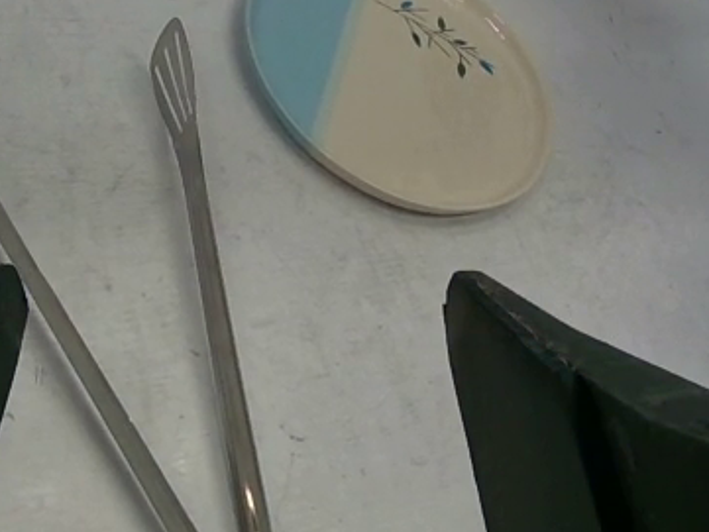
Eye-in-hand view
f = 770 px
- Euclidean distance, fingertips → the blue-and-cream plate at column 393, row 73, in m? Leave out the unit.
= 0.343
